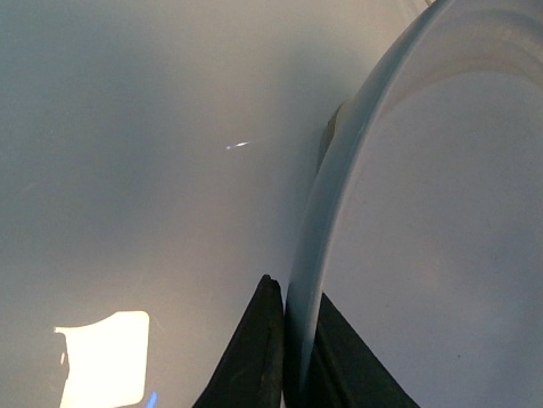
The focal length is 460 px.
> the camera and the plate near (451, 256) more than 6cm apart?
yes
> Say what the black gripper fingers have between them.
the rim of a pale dish
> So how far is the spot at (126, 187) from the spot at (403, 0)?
The distance is about 39.7cm.
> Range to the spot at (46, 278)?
29.3cm from the camera.
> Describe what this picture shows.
A close-up from a gripper camera shows black gripper fingers at the rim of a pale plate or bowl, above a smooth greyish surface with a bright patch of light.
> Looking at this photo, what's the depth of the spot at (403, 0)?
Looks like 53.1cm.
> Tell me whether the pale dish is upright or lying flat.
The dish looks tilted up on its edge rather than lying flat.
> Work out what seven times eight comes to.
Seven times eight is 56.
